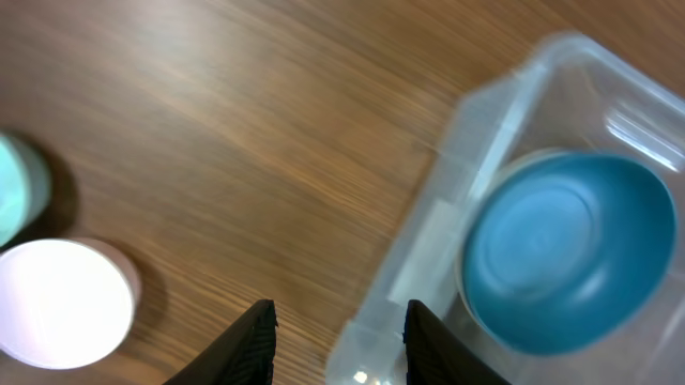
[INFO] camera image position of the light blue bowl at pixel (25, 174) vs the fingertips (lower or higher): higher
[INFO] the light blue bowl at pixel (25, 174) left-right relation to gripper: left
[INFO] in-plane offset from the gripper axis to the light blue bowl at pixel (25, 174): left: 26 centimeters, then down: 4 centimeters
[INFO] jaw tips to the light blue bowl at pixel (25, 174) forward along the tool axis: 18 centimeters
